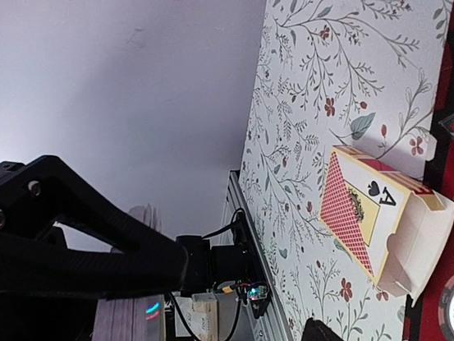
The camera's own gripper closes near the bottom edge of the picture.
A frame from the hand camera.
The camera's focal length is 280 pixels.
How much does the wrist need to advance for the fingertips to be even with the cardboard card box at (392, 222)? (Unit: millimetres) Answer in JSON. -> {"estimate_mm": 52}
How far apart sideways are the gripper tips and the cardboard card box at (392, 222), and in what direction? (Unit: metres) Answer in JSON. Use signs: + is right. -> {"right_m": 0.102}
